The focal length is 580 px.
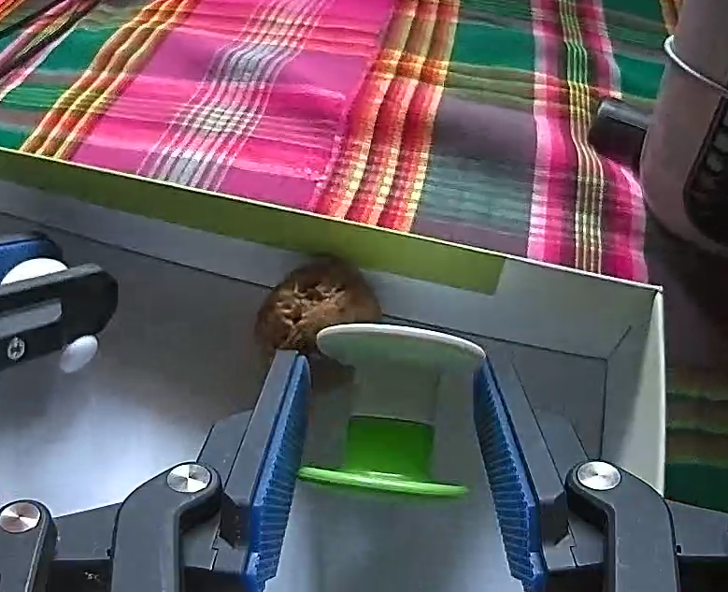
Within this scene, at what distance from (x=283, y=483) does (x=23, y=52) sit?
26.8cm

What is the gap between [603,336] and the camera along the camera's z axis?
0.136 metres

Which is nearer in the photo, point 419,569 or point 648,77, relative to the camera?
point 419,569

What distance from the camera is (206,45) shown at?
230mm

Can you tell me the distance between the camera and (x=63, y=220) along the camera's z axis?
0.164 metres

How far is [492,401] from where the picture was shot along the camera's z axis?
101 millimetres

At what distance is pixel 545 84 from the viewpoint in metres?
0.215

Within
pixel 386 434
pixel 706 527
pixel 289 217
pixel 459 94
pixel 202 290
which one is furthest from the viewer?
pixel 459 94

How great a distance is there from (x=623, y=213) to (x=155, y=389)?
151 millimetres

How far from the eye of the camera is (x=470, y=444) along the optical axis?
136 mm

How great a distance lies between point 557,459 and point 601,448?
0.057 m

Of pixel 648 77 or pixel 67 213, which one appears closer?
pixel 67 213

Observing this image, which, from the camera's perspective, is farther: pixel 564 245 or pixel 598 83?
pixel 598 83

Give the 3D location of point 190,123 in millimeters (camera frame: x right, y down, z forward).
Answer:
(-65, -63, 201)

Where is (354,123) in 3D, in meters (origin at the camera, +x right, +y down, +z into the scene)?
(-0.004, -0.060, 0.197)

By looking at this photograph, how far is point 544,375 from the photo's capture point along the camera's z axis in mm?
144

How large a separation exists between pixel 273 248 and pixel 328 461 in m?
0.054

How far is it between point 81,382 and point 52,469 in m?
0.026

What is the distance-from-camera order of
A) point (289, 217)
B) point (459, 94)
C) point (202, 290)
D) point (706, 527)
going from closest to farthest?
point (706, 527) → point (289, 217) → point (202, 290) → point (459, 94)

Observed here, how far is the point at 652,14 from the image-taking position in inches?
9.98

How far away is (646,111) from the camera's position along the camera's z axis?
195mm

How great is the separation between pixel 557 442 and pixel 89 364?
4.83 inches

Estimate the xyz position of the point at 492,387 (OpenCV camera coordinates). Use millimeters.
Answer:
(24, 17, 105)
